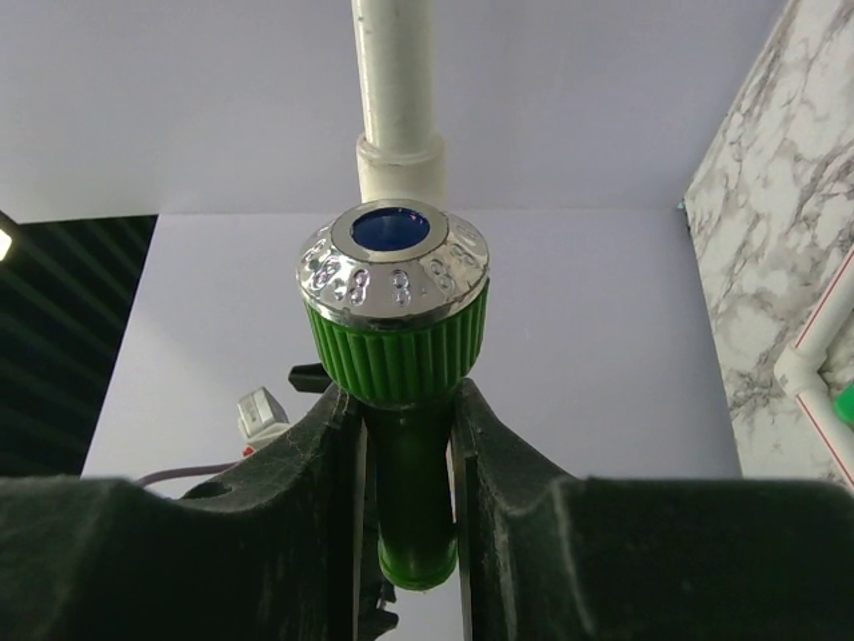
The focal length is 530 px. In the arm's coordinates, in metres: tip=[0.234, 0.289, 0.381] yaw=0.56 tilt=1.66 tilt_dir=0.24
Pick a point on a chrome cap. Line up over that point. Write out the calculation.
Chrome cap: pixel (392, 274)
Spot straight below the gripper: right of the picture
Error right in the picture ≈ -0.038 m
Error up in the picture ≈ -0.055 m
Picture right, in the arm's axes = (cos(yaw), sin(yaw)) = (cos(0.56), sin(0.56)) = (0.847, 0.531)
Picture up, in the arm's axes = (-sin(yaw), cos(yaw)) = (-0.531, 0.847)
Move = error right × picture right + error up × picture up = -0.038 × (0.847, 0.531) + (-0.055) × (-0.531, 0.847) = (-0.003, -0.067) m
Target = tip + move = (0.234, 0.289) + (-0.003, -0.067) = (0.231, 0.222) m
Length of the move = √((-0.003)² + (-0.067)²) = 0.067 m
Lined up to begin with (within 0.02 m)? 0.067 ≥ 0.02, so no
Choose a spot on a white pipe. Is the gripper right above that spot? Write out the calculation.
White pipe: pixel (396, 80)
Spot straight below the gripper: right of the picture
Error right in the picture ≈ 0.065 m (measured parallel to the ground, though from here the point appears left of the landing spot)
Error up in the picture ≈ -0.074 m
Picture right, in the arm's axes = (cos(yaw), sin(yaw)) = (cos(0.56), sin(0.56)) = (0.847, 0.531)
Picture up, in the arm's axes = (-sin(yaw), cos(yaw)) = (-0.531, 0.847)
Move = error right × picture right + error up × picture up = 0.065 × (0.847, 0.531) + (-0.074) × (-0.531, 0.847) = (0.094, -0.028) m
Target = tip + move = (0.234, 0.289) + (0.094, -0.028) = (0.328, 0.261) m
Length of the move = √(0.094² + (-0.028)²) = 0.098 m
Lined up (within 0.02 m)? 0.098 ≥ 0.02, so no
